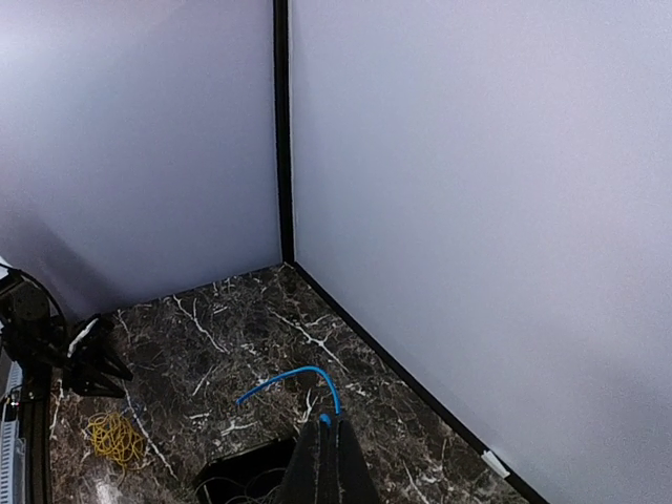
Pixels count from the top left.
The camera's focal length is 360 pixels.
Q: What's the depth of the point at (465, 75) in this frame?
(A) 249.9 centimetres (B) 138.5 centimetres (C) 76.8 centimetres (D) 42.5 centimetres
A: (D)
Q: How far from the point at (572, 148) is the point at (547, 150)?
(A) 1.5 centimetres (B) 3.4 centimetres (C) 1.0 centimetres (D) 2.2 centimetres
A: (B)
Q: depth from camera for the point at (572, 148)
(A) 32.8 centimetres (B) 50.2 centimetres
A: (A)
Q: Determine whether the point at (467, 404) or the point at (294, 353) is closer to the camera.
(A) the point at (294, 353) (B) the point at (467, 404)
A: (B)
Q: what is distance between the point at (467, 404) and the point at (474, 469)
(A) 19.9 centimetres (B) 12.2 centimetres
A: (B)
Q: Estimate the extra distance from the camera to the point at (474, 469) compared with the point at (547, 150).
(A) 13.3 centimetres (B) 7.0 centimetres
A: (A)
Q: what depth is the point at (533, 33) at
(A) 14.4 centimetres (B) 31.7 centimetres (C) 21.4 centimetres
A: (B)
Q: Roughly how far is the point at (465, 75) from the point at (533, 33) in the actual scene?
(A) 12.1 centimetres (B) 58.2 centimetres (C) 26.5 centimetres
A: (A)
